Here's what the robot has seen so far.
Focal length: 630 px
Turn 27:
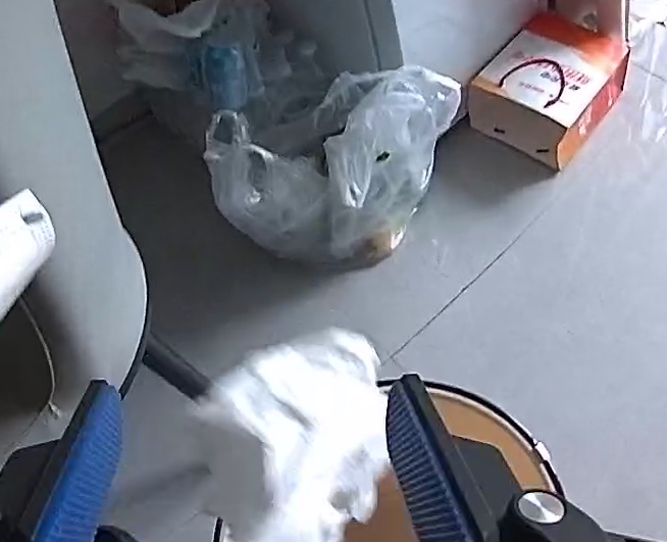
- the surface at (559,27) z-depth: 109 centimetres
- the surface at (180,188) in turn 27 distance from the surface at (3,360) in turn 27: 73 centimetres
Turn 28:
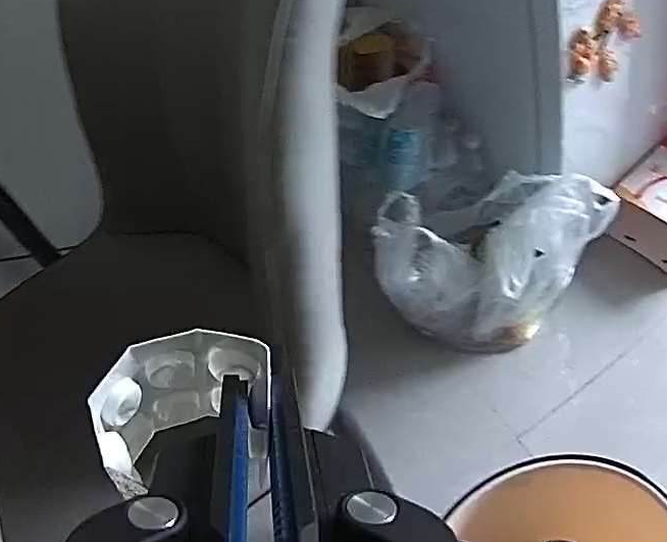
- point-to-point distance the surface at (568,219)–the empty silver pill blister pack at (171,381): 87 centimetres
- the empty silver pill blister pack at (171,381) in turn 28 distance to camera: 13 centimetres
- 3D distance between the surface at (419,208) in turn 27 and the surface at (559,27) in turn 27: 47 centimetres
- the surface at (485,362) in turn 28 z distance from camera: 105 centimetres
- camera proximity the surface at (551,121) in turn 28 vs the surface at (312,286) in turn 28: the surface at (312,286) in turn 28
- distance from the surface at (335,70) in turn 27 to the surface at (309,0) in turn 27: 13 centimetres
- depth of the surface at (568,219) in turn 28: 90 centimetres
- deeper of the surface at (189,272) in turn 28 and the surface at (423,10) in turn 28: the surface at (423,10) in turn 28
